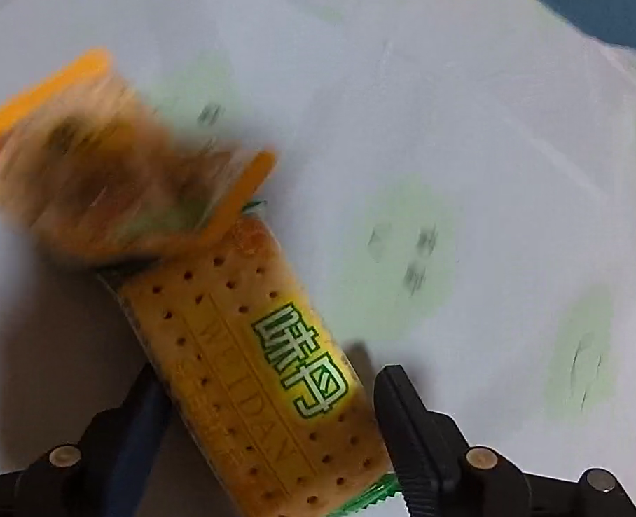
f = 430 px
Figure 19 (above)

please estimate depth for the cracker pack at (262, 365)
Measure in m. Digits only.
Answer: 0.108
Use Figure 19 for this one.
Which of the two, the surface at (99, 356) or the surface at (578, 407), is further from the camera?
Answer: surface at (578, 407)
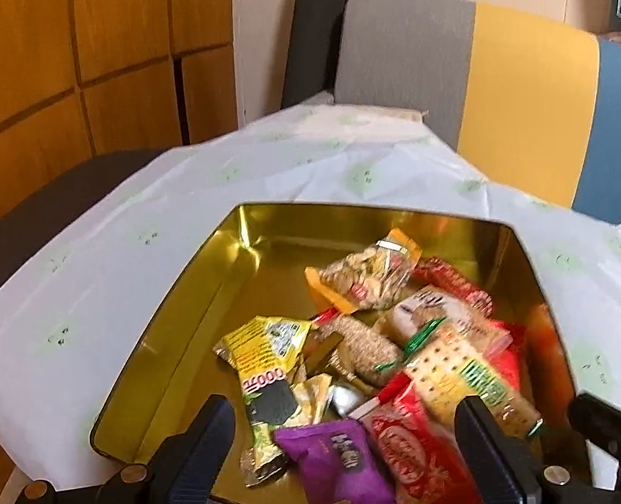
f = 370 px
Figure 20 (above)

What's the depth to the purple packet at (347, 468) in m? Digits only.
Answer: 0.165
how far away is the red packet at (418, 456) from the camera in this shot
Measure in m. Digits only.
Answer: 0.167
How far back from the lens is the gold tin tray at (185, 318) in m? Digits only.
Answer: 0.279
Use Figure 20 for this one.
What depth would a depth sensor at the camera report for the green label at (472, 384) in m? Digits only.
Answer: 0.190
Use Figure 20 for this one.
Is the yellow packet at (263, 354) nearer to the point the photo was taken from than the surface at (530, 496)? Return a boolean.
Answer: false
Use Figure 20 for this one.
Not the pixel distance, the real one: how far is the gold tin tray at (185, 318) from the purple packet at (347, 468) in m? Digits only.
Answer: 0.175
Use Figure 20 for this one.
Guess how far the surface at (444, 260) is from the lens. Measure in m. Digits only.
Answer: 0.351
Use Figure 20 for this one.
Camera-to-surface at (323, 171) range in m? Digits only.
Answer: 0.512
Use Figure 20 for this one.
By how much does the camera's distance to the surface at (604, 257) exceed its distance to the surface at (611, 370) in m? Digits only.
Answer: 0.139
